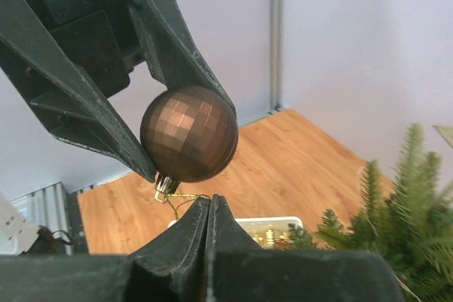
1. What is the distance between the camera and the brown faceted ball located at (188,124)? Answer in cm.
12.8
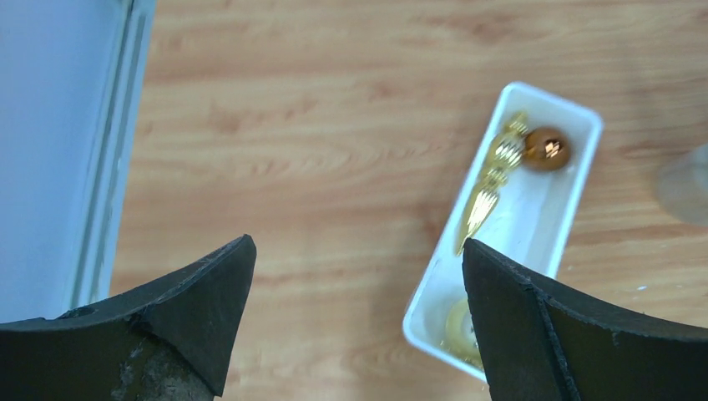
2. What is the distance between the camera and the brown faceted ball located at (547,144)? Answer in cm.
35.7
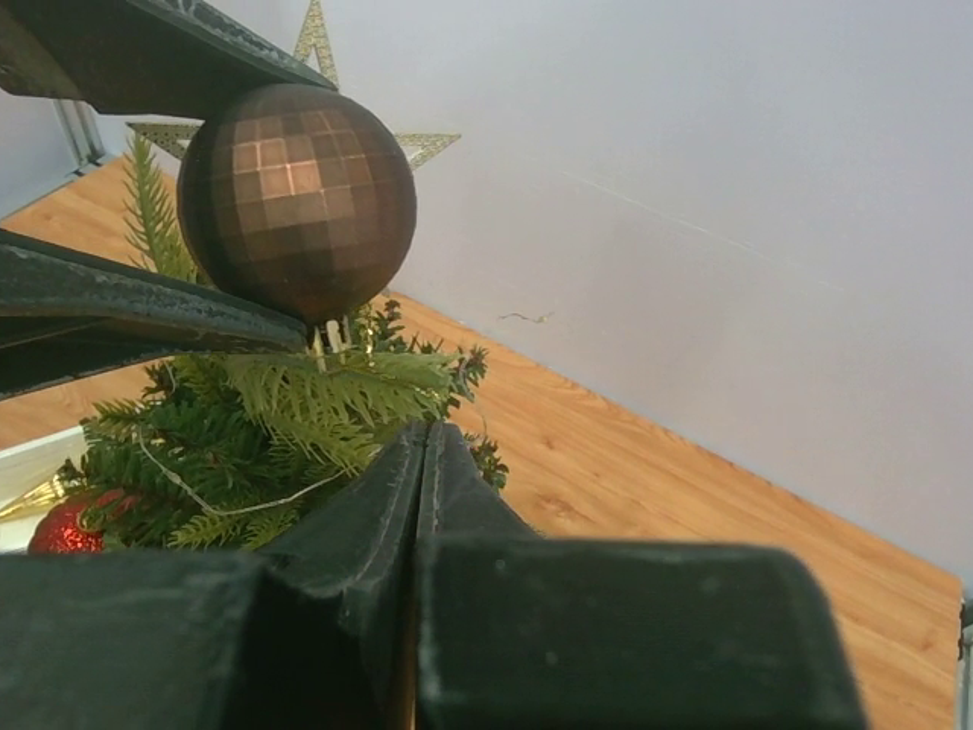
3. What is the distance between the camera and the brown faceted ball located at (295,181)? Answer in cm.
11.5
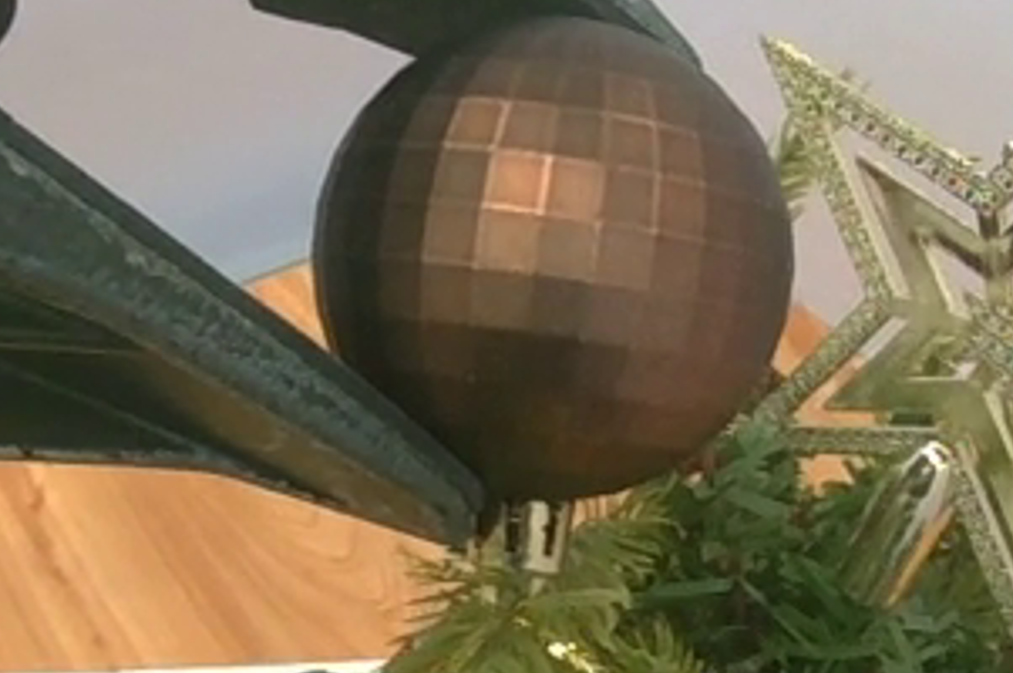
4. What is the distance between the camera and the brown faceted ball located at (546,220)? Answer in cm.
12.6
